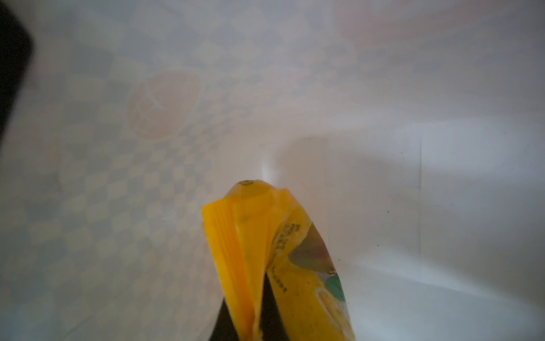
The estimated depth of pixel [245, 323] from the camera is 6.3 centimeters.
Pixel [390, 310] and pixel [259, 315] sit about 20.6 centimeters from each other.
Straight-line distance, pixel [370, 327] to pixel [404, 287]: 5.3 centimeters.
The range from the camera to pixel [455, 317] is 17.2 centimeters.
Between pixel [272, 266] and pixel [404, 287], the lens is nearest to pixel [272, 266].
